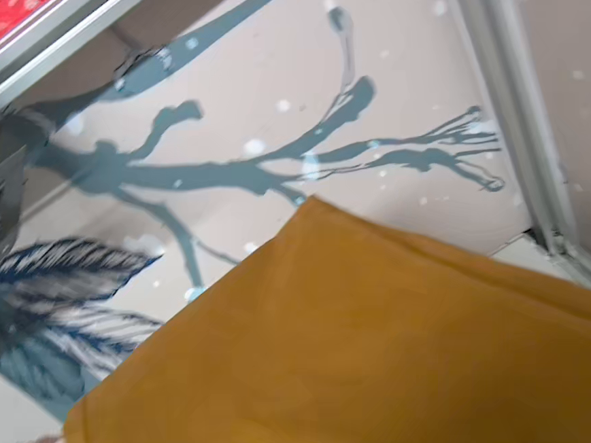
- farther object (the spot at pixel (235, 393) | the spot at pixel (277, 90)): the spot at pixel (277, 90)
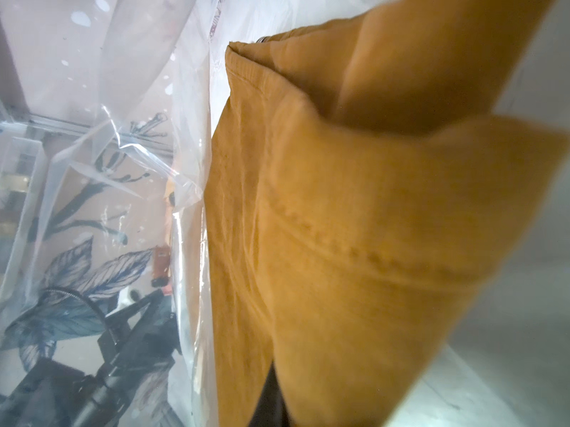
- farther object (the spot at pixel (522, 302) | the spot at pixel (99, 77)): the spot at pixel (99, 77)
